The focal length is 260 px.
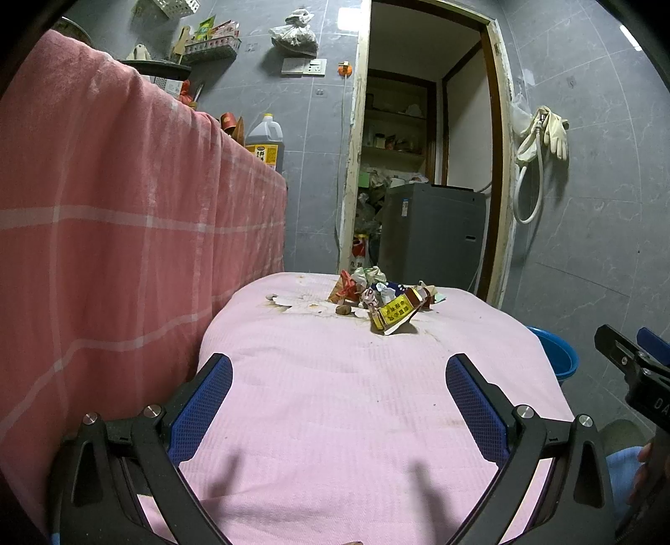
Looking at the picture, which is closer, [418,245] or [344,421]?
[344,421]

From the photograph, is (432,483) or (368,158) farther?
(368,158)

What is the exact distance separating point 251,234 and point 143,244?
328 millimetres

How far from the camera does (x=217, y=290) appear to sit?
1.194 feet

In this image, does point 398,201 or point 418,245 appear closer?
point 418,245

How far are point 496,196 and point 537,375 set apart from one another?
3.448ft

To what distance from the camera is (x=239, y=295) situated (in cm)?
37.8

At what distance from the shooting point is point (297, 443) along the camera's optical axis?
0.454 ft

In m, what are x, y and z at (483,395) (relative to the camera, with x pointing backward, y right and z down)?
(-0.077, 0.054, 0.041)

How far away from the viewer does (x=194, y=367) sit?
0.271 m

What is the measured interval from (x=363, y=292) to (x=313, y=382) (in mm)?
192

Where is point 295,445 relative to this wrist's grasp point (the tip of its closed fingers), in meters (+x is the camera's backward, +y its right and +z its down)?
(-0.007, -0.026, 0.067)

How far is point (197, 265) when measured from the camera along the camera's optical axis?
10.63 inches

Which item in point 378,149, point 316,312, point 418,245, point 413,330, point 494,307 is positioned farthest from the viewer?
point 378,149

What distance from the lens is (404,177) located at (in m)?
2.086

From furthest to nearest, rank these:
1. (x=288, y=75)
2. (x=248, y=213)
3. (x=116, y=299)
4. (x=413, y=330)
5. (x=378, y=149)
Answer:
(x=378, y=149)
(x=288, y=75)
(x=248, y=213)
(x=413, y=330)
(x=116, y=299)

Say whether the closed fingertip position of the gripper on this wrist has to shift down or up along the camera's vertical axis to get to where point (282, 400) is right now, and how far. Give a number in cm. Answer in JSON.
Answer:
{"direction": "down", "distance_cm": 5.4}

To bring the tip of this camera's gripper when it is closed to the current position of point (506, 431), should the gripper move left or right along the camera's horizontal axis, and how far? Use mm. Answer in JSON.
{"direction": "right", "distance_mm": 54}

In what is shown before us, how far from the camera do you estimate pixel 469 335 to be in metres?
0.285

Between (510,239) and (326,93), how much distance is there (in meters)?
0.972

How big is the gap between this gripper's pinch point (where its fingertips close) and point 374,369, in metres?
0.109

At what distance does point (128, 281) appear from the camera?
6.10 inches

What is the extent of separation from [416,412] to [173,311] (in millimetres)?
250

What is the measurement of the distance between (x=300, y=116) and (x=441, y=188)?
0.832 m

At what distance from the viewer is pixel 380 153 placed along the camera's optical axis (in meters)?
2.016

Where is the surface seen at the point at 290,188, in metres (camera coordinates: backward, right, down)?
(-0.861, -0.164, -0.334)

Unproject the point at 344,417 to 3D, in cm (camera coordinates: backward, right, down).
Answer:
(-16.6, 0.6, 9.6)
